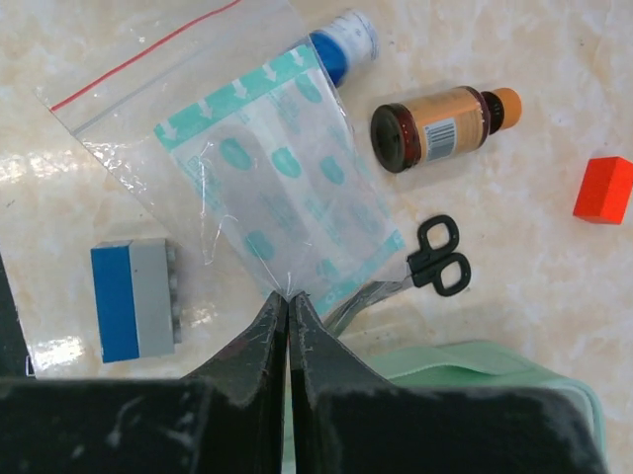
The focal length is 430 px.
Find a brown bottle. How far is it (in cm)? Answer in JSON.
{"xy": [426, 128], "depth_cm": 26.1}
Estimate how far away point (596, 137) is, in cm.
35.9
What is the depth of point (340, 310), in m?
0.30
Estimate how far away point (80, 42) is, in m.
0.24
